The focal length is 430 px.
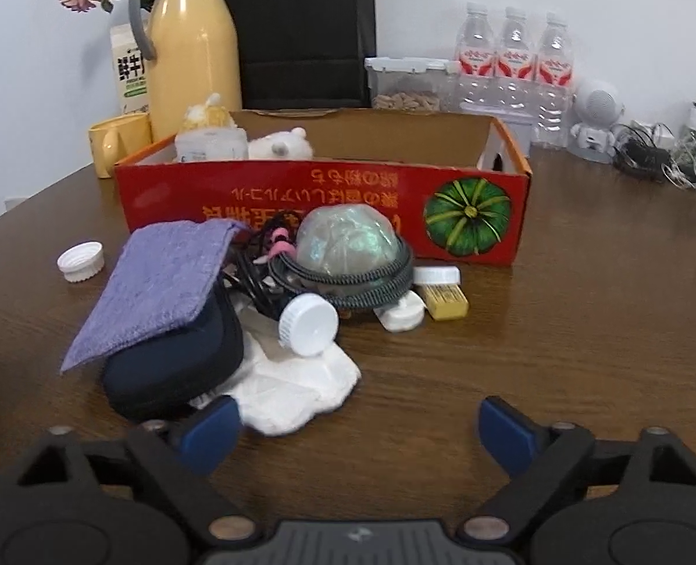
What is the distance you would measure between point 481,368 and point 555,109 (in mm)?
553

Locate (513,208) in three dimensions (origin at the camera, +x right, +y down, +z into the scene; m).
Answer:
(0.111, -0.051, 0.276)

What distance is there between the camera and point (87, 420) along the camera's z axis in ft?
0.61

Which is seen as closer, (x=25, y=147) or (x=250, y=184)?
(x=250, y=184)

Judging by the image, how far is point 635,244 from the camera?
0.34m

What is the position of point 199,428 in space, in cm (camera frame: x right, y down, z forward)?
(-3.9, 3.8, 10.5)

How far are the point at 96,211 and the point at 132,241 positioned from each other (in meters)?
0.21

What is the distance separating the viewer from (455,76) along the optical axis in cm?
57.6

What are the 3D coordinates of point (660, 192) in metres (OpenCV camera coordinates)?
(0.435, -0.131, 0.481)

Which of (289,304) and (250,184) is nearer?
(289,304)

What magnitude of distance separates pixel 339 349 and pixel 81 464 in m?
0.15

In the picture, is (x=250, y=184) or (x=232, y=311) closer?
(x=232, y=311)

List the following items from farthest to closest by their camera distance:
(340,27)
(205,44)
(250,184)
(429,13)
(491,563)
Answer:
(429,13)
(340,27)
(205,44)
(250,184)
(491,563)

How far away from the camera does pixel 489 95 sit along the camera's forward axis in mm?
603

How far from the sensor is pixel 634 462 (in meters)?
0.07

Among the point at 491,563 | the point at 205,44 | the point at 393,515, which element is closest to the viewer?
the point at 491,563

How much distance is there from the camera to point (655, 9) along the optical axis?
47.4 centimetres

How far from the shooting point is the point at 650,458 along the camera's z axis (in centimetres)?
6.6

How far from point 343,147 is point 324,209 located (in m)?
0.28

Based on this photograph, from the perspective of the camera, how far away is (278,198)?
1.012 ft

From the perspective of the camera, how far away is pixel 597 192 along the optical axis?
1.499ft

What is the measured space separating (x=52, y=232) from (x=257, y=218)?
0.27 m

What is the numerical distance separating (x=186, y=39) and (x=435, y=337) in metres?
0.51
